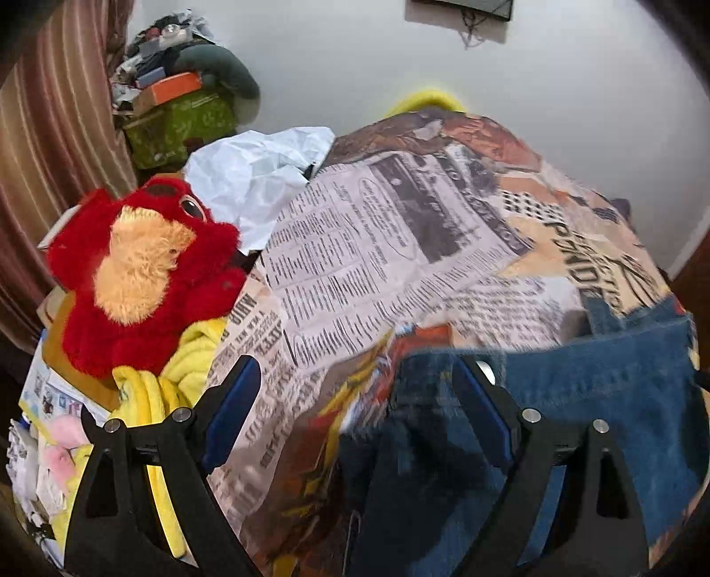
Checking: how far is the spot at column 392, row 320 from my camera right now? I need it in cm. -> Around 25.6cm.
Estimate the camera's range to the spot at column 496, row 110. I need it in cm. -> Around 90.7cm.
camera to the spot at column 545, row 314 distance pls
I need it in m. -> Around 0.225m.
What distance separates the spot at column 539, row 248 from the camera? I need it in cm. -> Around 29.0cm.
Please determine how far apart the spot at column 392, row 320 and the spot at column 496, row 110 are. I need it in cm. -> Around 120.1cm.
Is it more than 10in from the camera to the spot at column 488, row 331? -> No.
